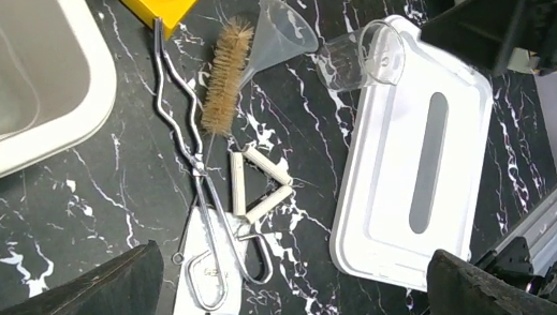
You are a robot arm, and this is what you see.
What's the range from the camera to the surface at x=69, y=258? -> 0.332m.
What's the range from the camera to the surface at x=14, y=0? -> 0.241m.
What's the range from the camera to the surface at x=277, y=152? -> 0.438m.
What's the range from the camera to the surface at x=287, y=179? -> 0.430m.
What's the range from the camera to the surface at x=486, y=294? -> 0.096m.
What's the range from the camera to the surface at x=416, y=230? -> 0.517m.
